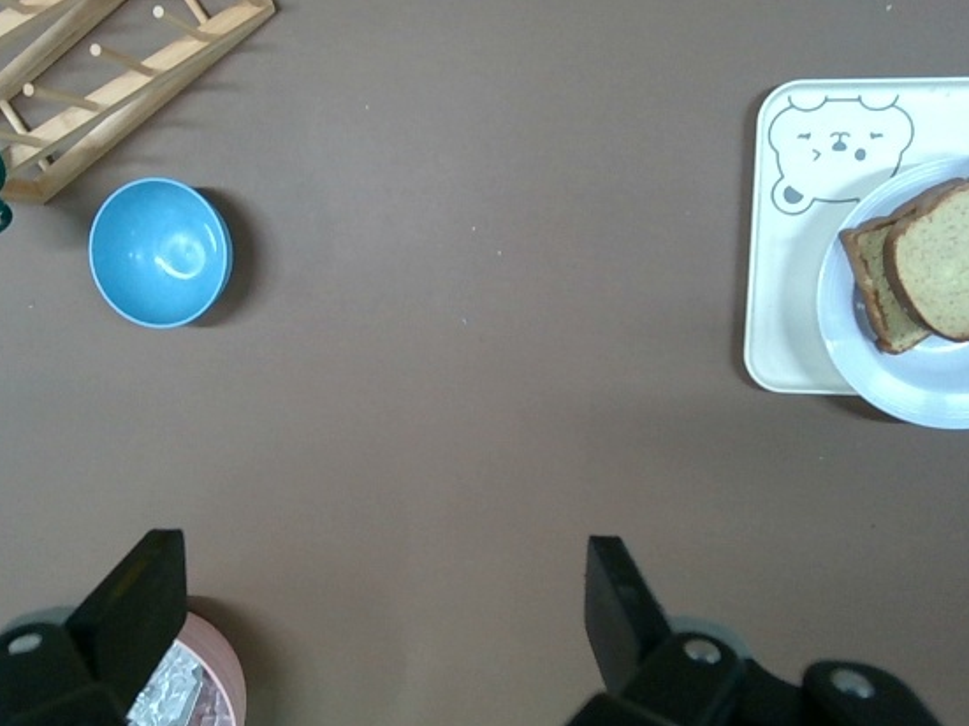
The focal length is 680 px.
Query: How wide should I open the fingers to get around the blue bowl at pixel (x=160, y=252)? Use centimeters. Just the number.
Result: 13.3
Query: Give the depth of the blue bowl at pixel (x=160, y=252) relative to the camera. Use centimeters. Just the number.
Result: 65.0
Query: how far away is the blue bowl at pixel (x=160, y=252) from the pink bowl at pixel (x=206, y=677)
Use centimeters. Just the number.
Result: 40.7
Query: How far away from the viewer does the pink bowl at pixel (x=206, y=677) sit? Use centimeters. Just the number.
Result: 64.1
